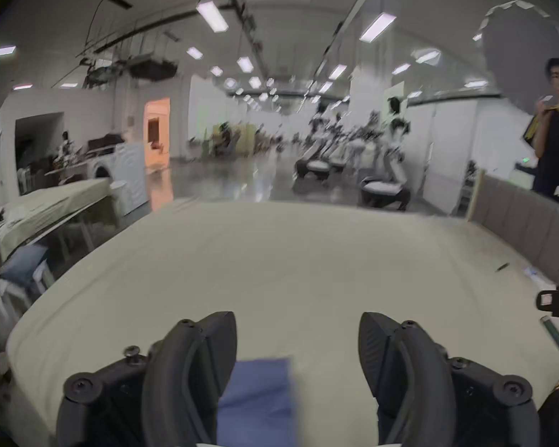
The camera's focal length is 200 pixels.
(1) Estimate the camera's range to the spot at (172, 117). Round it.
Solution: approximately 5.82 meters
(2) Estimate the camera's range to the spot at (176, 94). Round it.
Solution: approximately 5.48 meters
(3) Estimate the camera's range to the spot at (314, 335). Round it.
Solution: approximately 0.34 meters
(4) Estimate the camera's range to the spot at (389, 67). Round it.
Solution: approximately 4.27 meters
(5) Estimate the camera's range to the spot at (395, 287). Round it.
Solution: approximately 0.46 meters
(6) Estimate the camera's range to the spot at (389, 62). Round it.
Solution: approximately 4.20 meters
